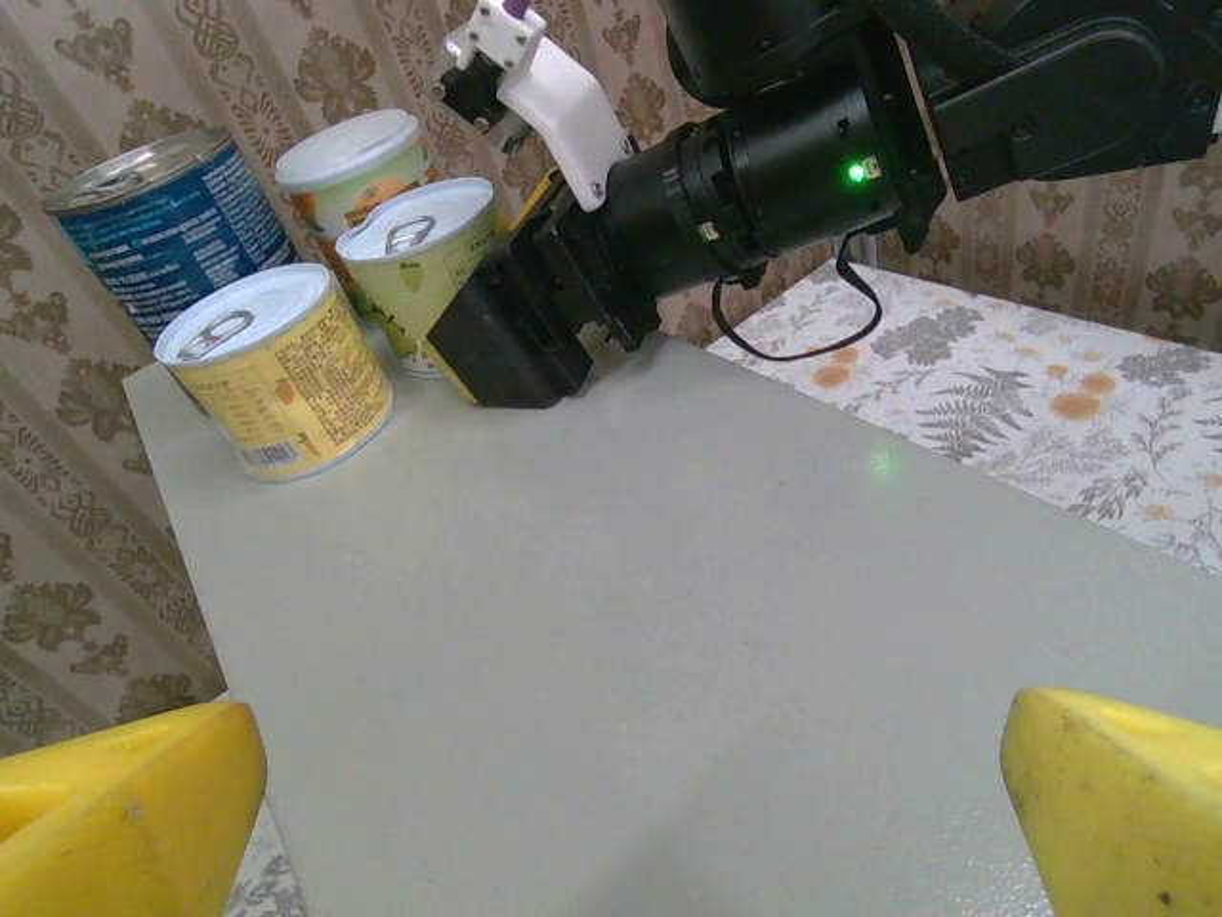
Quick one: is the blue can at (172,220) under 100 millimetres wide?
yes
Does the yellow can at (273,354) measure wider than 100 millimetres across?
no
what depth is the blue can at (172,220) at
309 millimetres
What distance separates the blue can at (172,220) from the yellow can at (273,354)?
87 millimetres
